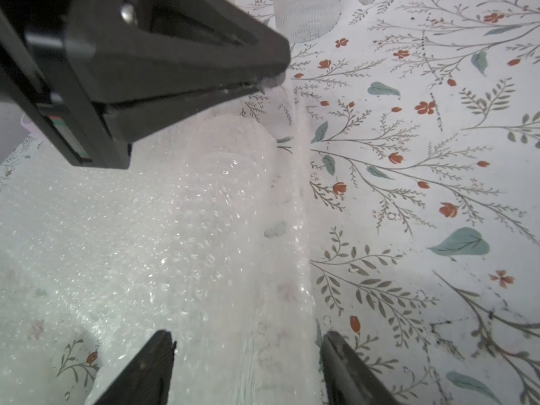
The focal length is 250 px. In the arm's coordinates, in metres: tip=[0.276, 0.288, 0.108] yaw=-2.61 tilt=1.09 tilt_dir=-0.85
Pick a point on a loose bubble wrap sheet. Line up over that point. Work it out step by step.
Loose bubble wrap sheet: pixel (132, 234)
Going straight down, the gripper lands at: (292, 363)
Gap right in the picture ≈ -0.161 m
Gap up in the picture ≈ 0.113 m
Picture right, in the arm's axes = (cos(yaw), sin(yaw)) = (cos(-2.61), sin(-2.61)) = (-0.862, -0.507)
Picture up, in the arm's axes = (-sin(yaw), cos(yaw)) = (0.507, -0.862)
Move = gap right × picture right + gap up × picture up = -0.161 × (-0.862, -0.507) + 0.113 × (0.507, -0.862) = (0.196, -0.016) m
New position = tip + move = (0.276, 0.288) + (0.196, -0.016) = (0.472, 0.272) m
Length of the move = √(0.196² + (-0.016)²) = 0.197 m
Already lined up (within 0.02 m)? 0.197 ≥ 0.02, so no
